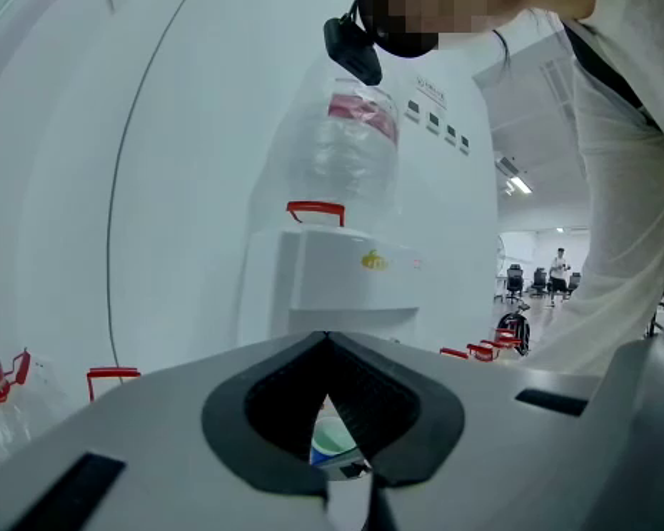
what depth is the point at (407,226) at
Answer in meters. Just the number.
0.760
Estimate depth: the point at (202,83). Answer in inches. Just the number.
15.0
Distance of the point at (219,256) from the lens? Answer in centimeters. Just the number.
47.4
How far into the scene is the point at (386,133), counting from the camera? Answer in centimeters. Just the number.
38.2
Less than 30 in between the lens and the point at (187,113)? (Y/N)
Y.
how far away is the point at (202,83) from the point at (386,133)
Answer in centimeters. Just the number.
49.6
